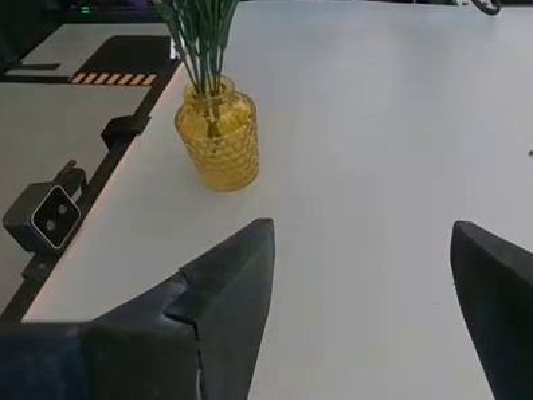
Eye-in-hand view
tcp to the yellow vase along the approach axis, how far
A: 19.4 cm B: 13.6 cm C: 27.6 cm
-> C
